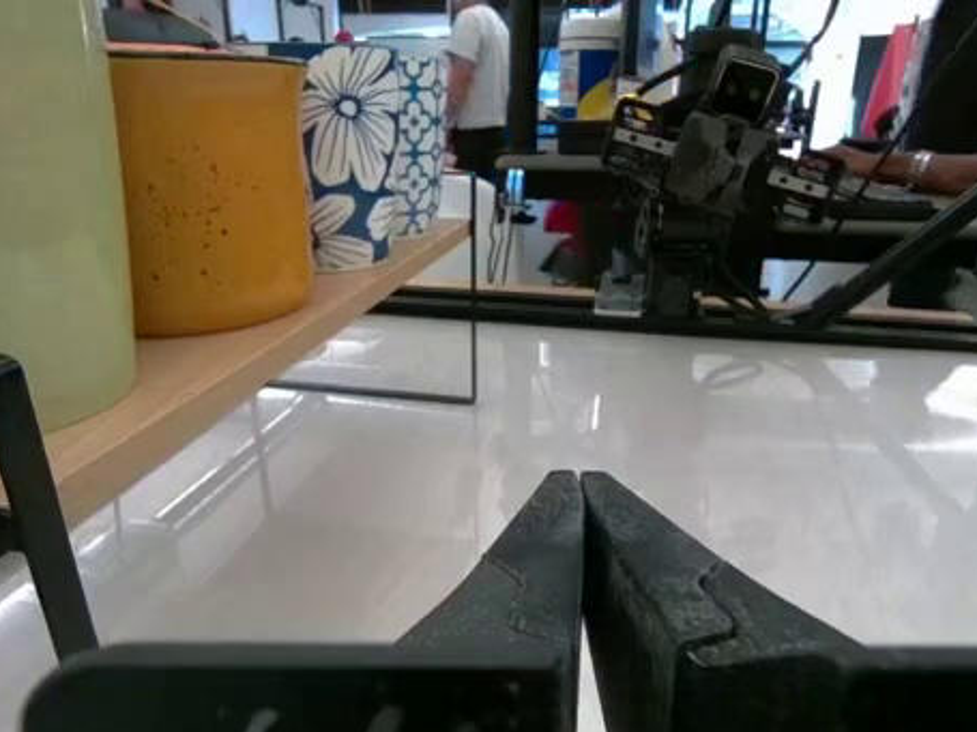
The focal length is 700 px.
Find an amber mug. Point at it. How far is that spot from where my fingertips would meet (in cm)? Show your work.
Where the fingertips would meet: pixel (579, 515), depth ≈ 11.0 cm
Amber mug: pixel (220, 243), depth ≈ 25.2 cm
Ahead = object depth - fingertip depth = 25.2 - 11.0 = 14.2 cm
Right of the fingertips ≈ -11.7 cm
Down from the fingertips ≈ -7.4 cm
Straight-line distance = sqrt(ahead^2 + right^2 + down^2) = sqrt(14.2^2 + (-11.7)^2 + (-7.4)^2) = 19.8 cm
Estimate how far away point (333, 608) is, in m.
0.349
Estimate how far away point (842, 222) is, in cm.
104.0
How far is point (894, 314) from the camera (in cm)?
78.0
